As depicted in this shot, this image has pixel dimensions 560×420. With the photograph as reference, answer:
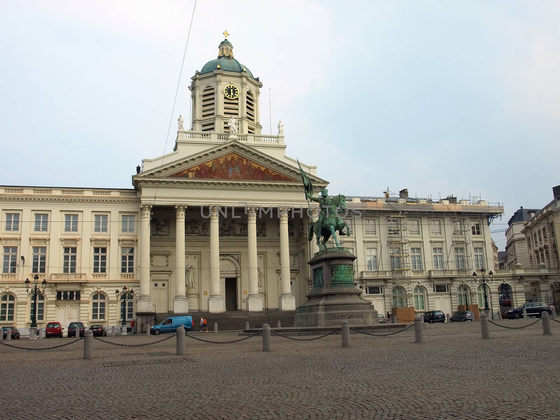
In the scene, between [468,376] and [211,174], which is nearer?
[468,376]

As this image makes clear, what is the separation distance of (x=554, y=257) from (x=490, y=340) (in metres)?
53.6

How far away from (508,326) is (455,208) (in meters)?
33.1

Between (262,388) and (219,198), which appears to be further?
(219,198)

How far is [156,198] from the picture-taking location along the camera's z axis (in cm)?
5075

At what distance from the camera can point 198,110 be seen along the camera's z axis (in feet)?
212

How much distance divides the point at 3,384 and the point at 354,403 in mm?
8033

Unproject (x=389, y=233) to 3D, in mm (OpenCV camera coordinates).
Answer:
(12074, 2608, 61500)

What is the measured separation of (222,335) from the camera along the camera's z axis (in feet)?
116

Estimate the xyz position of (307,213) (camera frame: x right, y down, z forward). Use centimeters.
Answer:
(274, 33, 5559)

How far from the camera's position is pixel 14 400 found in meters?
10.2

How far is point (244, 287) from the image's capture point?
57531 mm

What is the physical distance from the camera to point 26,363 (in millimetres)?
17406

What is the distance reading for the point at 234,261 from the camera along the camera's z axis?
58656mm

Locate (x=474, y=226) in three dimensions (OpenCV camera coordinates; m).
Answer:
(22.34, 1.95, 63.91)

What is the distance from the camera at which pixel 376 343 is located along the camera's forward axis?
68.7 ft

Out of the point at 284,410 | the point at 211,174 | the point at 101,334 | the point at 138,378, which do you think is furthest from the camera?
the point at 211,174

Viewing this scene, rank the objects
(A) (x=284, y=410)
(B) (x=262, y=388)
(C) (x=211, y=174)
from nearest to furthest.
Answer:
(A) (x=284, y=410)
(B) (x=262, y=388)
(C) (x=211, y=174)

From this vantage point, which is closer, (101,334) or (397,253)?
(101,334)

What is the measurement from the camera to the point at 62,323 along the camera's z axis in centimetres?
5003

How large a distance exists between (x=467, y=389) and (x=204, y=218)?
4904 cm

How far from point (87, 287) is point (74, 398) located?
1691 inches

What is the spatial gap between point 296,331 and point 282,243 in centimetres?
2756
